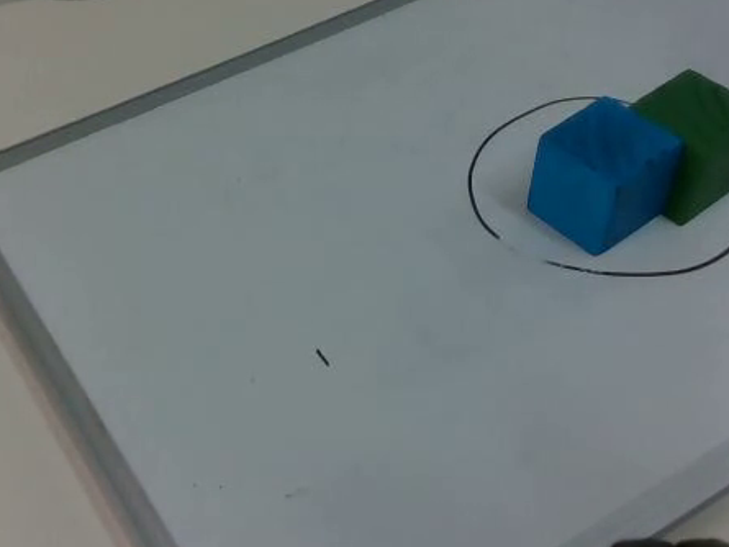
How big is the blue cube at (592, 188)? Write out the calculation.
Actual span ≈ 6.8 cm
Opposite edges: (564, 235), (637, 115)
Span in the image = √((637 − 564)² + (235 − 115)²) = 140 px
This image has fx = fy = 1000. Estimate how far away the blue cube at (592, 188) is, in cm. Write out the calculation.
Depth = focal length × actual span / span in the image = 1000 × 6.8 / 140 = 48.6 cm
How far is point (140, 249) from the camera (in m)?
0.544
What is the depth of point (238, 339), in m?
0.499
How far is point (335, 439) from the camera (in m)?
0.457
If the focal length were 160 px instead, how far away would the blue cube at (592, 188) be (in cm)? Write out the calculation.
Depth = focal length × actual span / span in the image = 160 × 6.8 / 140 = 7.8 cm
